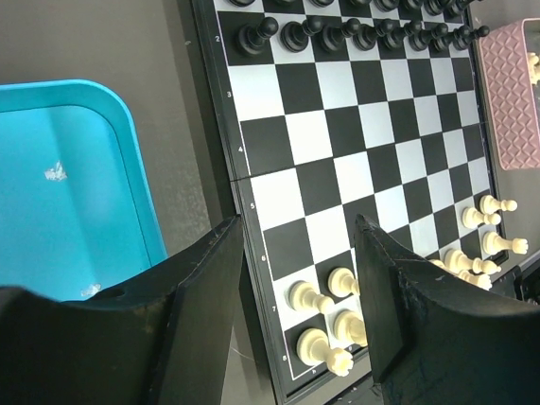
how far till the fingertips are even with the blue plastic tray at [75, 230]
In millimetres, please.
about 23 mm
If I wanted my jaws lined up with the board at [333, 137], how far would I slide sideways in millimetres?
27 mm to the right
how far forward must the claw go to be level with the pink textured tray at [529, 139]
In millimetres, please.
about 228 mm
What is the projected distance from the fingertips to the board along the approach direction in millimetres?
about 123 mm
